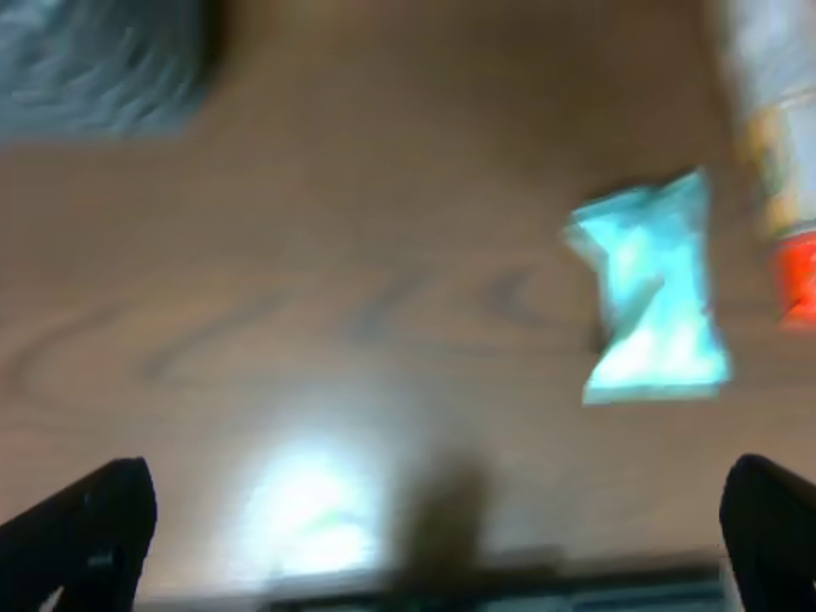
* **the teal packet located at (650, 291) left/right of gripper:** right
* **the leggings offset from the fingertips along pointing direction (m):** not in view
